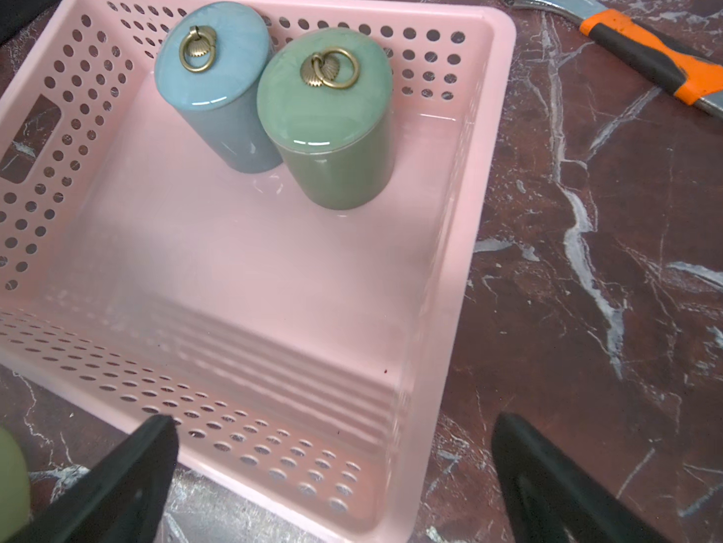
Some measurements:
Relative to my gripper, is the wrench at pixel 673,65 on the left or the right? Right.
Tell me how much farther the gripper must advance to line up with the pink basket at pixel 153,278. 16.7 cm.
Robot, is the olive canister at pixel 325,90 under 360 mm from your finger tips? Yes.
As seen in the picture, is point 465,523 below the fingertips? Yes.
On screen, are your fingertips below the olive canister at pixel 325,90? Yes.
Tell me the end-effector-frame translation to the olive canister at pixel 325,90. Left by 0.5 cm, up by 7.5 cm, forward by 13.1 cm.
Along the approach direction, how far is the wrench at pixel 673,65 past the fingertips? 19.5 cm.
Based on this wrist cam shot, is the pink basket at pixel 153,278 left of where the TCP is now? Yes.
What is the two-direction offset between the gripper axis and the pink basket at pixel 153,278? Left by 14.8 cm, down by 6.0 cm.
